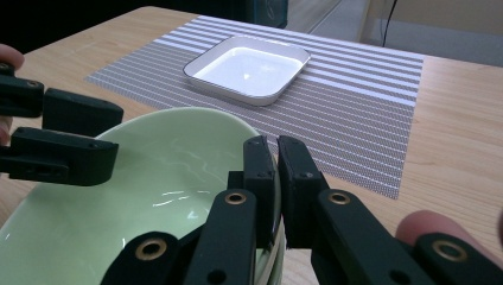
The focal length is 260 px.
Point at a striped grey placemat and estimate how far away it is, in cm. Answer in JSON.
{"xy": [343, 109], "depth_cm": 31.7}
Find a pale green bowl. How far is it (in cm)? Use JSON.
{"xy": [70, 227], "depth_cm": 11.7}
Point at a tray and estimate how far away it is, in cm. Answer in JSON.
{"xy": [248, 68], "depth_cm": 39.3}
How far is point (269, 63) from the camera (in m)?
0.403
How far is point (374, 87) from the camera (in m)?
0.351
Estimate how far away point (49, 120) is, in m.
0.137
